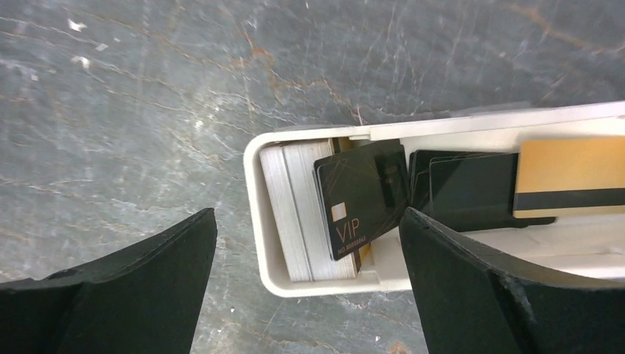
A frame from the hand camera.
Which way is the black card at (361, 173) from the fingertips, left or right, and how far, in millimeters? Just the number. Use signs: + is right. 32
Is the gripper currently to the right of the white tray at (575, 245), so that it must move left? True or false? false
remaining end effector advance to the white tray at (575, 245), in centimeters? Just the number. 1.9
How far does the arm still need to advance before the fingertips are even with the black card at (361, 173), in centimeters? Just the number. 4.2
